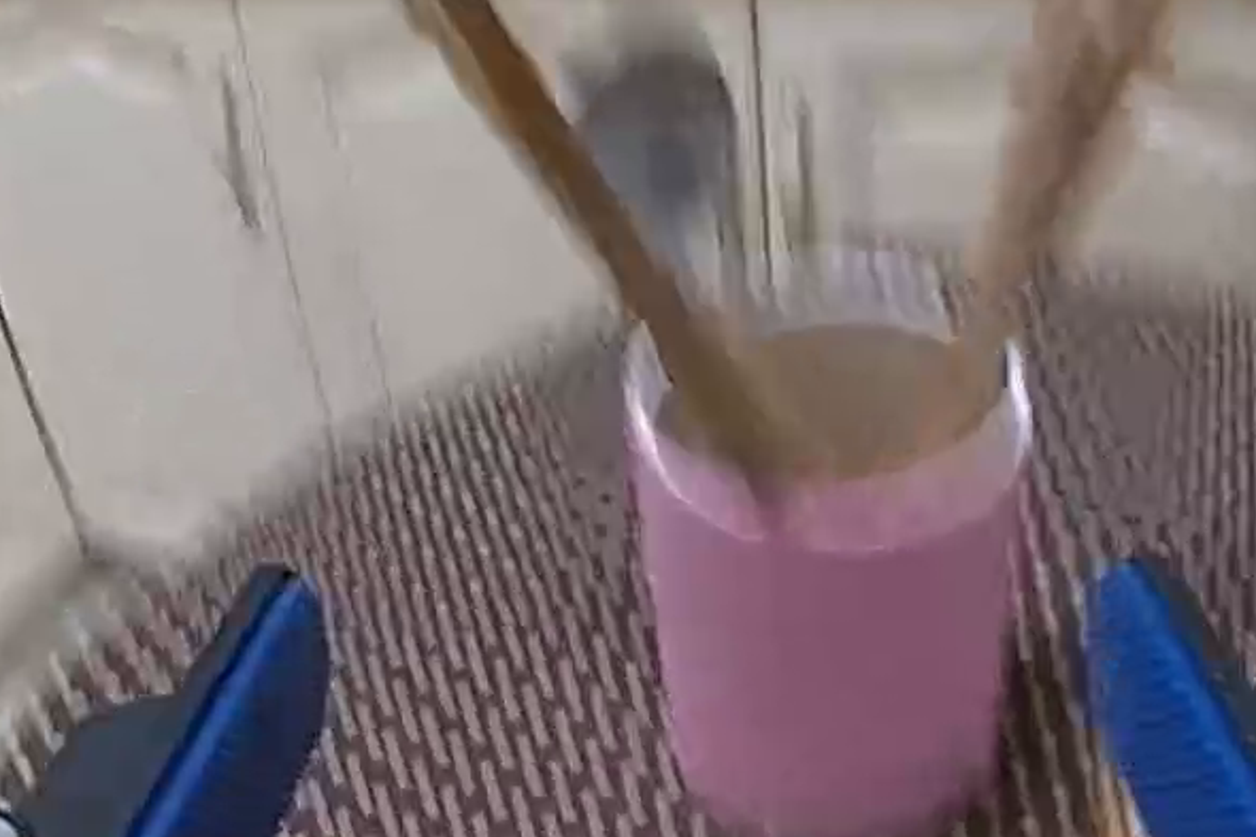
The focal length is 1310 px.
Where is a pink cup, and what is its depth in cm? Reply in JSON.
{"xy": [827, 631], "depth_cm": 25.0}
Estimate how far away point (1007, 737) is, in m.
0.311
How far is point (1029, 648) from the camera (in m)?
0.337
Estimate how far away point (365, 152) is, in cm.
95.8
